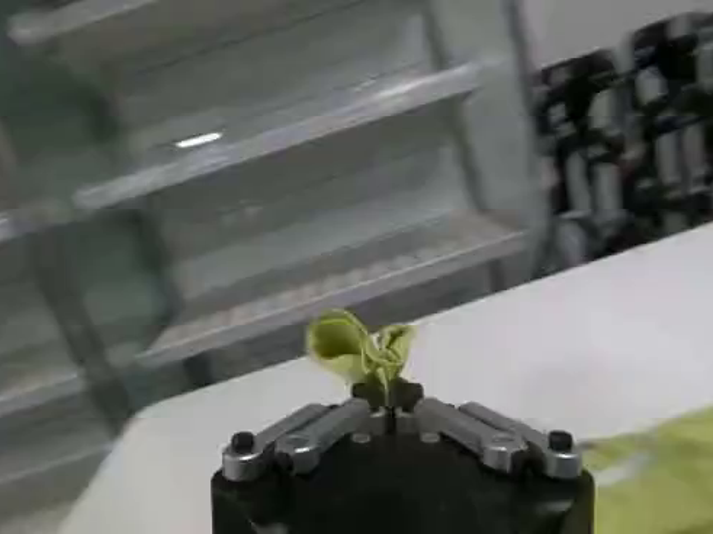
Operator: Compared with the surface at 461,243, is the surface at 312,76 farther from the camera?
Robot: Yes.
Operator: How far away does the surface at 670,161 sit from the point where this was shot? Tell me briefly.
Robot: Maybe 120.1 cm.
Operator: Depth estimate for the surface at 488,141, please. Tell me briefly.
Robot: 115.5 cm, roughly.
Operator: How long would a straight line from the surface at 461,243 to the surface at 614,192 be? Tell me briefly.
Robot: Somewhere around 37.3 cm.
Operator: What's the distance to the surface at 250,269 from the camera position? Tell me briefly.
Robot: Around 139.6 cm.
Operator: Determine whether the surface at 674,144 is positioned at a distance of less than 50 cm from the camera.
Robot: No.
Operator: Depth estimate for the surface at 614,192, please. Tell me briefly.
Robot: Roughly 110.4 cm.
